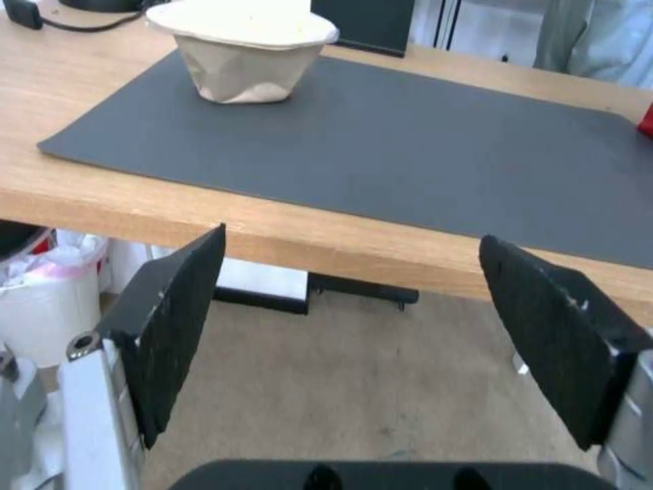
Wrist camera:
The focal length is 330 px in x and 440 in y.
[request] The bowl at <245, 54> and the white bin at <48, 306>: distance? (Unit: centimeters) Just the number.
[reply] 83.5
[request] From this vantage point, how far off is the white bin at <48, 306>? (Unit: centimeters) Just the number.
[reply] 82.6
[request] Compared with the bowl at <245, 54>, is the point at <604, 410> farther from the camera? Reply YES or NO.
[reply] NO
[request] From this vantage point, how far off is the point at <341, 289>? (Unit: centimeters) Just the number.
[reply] 132.2
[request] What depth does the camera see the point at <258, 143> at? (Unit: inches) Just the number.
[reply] 13.0
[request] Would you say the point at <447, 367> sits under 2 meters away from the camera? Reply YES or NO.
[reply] YES
